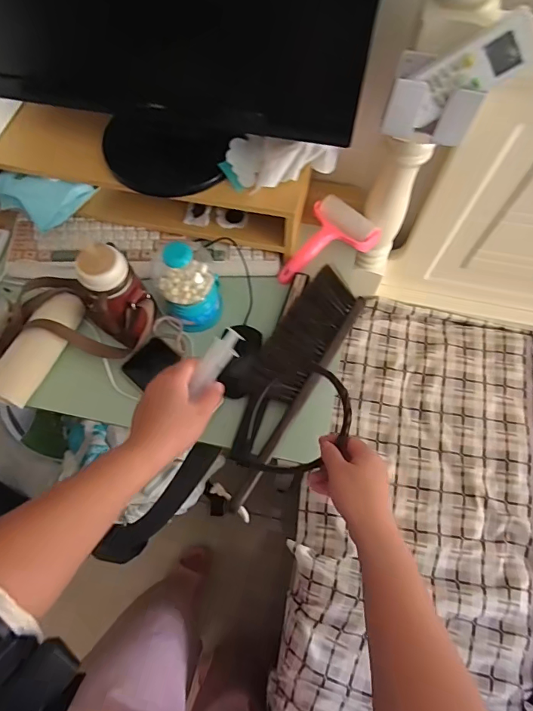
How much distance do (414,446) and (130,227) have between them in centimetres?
63.3

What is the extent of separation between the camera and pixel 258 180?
58.6 centimetres

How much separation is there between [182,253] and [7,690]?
436 millimetres

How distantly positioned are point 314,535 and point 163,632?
0.971 ft

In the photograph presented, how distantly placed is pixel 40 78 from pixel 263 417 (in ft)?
1.984

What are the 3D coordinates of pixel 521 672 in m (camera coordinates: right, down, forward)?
(0.392, 0.489, 0.648)

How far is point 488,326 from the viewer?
0.883 meters

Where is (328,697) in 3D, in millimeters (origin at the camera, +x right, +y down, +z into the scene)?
(94, 521, 643)

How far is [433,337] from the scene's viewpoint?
2.849 ft

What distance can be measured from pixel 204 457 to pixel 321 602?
0.304 metres

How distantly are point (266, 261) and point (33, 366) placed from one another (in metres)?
0.378

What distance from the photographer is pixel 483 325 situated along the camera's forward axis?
88.3 centimetres

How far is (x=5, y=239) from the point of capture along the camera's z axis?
701 millimetres

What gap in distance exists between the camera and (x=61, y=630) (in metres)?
1.016

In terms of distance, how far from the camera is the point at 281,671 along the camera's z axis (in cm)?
69.6

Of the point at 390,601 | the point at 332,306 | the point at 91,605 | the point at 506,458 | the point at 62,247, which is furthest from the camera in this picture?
the point at 91,605

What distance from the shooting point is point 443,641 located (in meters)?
0.312

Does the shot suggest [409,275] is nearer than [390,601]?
No

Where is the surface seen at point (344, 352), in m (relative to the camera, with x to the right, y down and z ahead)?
(0.157, -0.007, 0.844)

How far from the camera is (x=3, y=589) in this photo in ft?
0.911

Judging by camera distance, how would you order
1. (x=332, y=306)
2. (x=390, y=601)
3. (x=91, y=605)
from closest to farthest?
(x=390, y=601) → (x=332, y=306) → (x=91, y=605)

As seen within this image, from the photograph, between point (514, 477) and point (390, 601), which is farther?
point (514, 477)

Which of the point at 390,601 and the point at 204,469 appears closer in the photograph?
the point at 390,601
